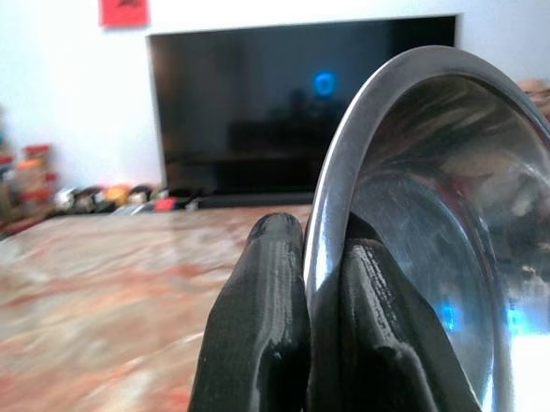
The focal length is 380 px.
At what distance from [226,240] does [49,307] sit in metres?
0.308

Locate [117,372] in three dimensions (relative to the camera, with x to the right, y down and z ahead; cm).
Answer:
(-15.5, 16.4, 37.5)

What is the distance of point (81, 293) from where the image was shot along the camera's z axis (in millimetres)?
544

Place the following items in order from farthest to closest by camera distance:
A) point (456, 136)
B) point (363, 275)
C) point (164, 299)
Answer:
1. point (164, 299)
2. point (456, 136)
3. point (363, 275)

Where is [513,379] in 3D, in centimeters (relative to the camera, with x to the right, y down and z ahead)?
(10.1, 7.4, 16.0)

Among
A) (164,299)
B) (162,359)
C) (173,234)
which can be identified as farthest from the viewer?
(173,234)

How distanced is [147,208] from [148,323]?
3.162 ft

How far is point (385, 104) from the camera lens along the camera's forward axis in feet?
0.304

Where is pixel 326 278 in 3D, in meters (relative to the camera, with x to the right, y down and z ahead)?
(0.010, 0.014, 0.072)

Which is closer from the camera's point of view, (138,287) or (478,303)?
(478,303)

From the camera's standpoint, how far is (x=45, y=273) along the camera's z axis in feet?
2.055

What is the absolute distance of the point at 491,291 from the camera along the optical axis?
0.171 meters

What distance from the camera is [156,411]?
324 mm

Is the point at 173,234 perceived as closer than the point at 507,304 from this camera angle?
No

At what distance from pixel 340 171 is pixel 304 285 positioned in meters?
0.027

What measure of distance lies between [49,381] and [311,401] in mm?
401

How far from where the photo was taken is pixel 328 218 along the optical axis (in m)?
0.076

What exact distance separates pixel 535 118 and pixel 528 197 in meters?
0.037

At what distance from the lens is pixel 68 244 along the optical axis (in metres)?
0.788

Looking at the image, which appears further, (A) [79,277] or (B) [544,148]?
(A) [79,277]

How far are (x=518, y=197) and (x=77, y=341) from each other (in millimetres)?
452

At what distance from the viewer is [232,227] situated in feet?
2.630

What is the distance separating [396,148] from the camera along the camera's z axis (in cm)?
14.0
